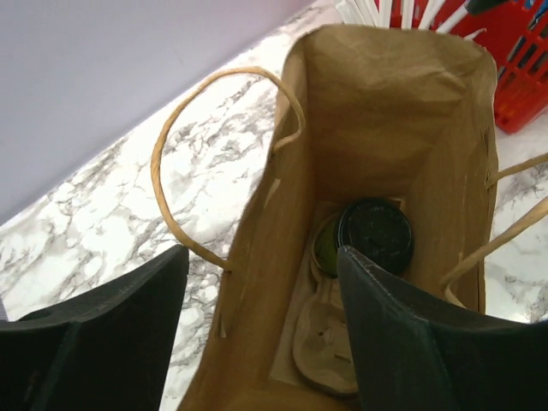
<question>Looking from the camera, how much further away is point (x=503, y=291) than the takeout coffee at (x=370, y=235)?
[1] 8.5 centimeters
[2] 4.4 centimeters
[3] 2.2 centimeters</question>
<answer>1</answer>
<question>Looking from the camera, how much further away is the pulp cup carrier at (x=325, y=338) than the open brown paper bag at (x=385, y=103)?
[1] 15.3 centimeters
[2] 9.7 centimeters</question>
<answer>1</answer>
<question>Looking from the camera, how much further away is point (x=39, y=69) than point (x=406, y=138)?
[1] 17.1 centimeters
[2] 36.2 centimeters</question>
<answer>1</answer>
